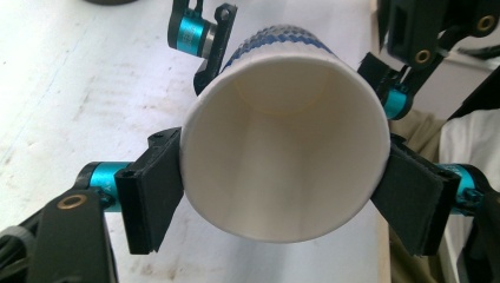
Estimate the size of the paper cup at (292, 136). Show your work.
Physical span ≈ 6.9 cm
Edge pixels: (218, 228), (349, 67)
Span in the image = sqrt((349 - 218)^2 + (228 - 67)^2) = 208 px
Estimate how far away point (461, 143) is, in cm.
30.1
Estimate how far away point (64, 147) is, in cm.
21.1
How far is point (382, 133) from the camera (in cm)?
7.9
